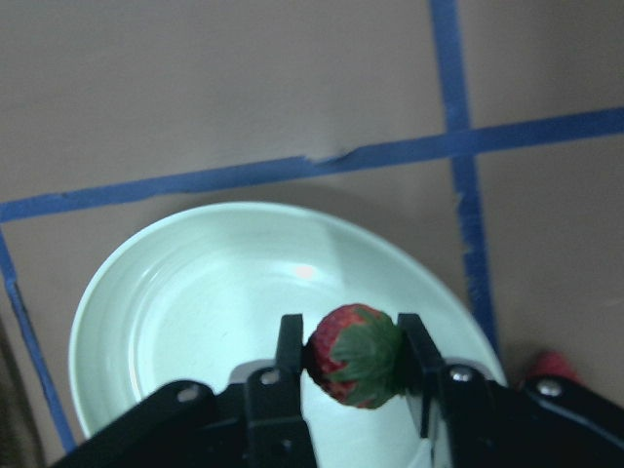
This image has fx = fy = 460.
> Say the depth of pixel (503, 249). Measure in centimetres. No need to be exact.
Around 19 cm.
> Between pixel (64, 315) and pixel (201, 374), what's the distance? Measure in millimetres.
Around 84 mm.
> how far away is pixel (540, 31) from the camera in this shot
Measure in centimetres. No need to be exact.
Around 17 cm.
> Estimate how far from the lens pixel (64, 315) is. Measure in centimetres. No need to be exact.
Around 24 cm.
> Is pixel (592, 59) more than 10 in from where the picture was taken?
No.
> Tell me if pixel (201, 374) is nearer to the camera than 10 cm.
No.
